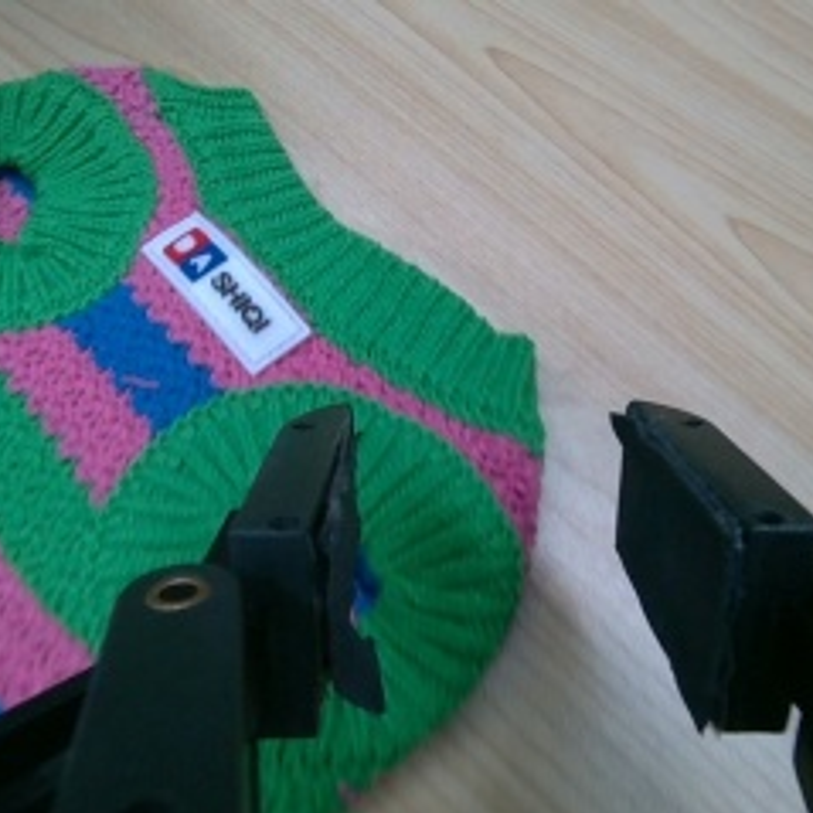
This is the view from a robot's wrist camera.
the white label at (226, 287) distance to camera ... 5.8 in
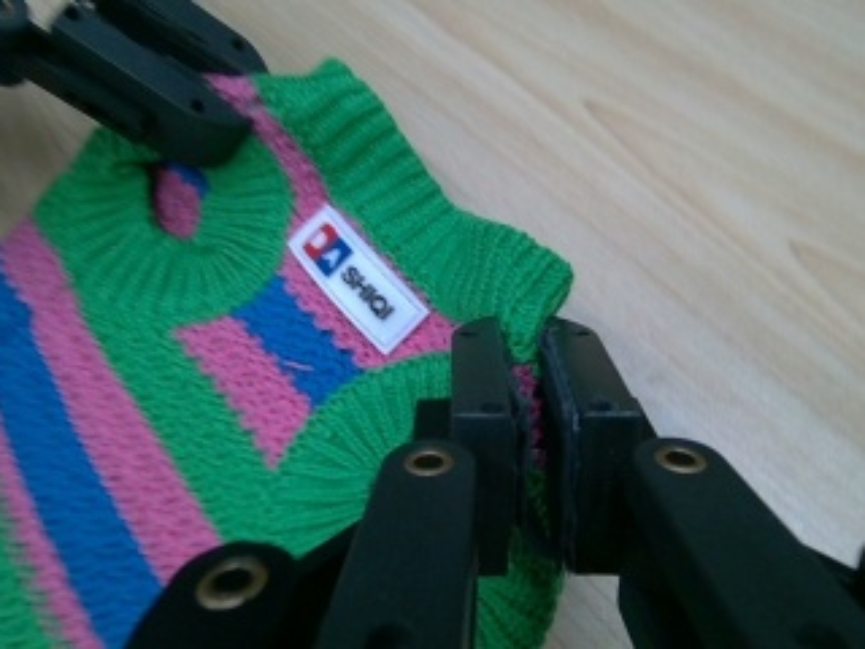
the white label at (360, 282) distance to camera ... 5.0 in
